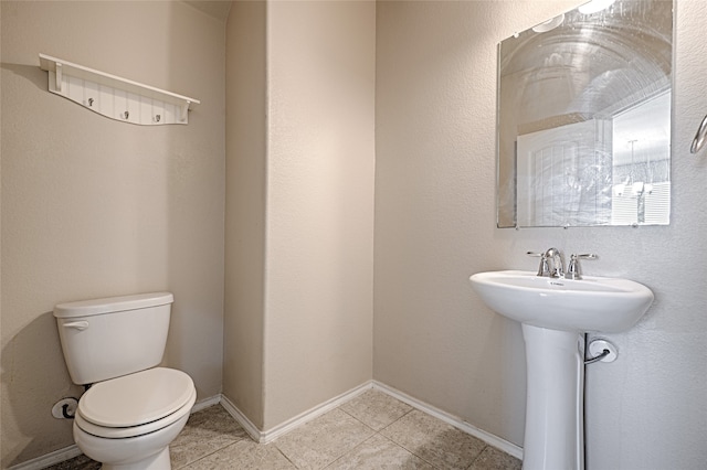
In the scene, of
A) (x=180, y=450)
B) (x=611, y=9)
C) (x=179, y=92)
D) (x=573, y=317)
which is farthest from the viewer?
(x=179, y=92)

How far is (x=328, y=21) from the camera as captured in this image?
67.0 inches

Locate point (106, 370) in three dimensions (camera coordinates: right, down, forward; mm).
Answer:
(-1064, 583, 1308)

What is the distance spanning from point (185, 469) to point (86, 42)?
77.2 inches

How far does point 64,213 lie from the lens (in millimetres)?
1354

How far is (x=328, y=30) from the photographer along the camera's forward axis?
1.71 m

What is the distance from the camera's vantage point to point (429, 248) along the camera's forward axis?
5.50ft

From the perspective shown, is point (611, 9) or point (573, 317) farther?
point (611, 9)

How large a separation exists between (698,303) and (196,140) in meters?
2.28

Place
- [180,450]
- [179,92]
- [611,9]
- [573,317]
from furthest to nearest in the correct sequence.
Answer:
[179,92] → [180,450] → [611,9] → [573,317]

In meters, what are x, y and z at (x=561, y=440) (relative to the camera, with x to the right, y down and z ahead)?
(0.73, 0.72, 1.07)

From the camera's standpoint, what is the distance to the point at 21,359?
1270 mm

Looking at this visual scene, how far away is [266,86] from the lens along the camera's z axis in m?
1.45

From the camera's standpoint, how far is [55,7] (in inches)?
52.4

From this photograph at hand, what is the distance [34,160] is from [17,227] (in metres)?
0.29

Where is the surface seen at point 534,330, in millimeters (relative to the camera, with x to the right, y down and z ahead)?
(654, 346, 1100)

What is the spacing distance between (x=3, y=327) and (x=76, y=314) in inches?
11.8

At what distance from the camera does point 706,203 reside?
37.9 inches

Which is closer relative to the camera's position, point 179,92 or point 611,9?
point 611,9

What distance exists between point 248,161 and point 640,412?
6.38 feet

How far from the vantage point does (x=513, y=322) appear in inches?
54.1

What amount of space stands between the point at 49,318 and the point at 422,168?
1908 millimetres
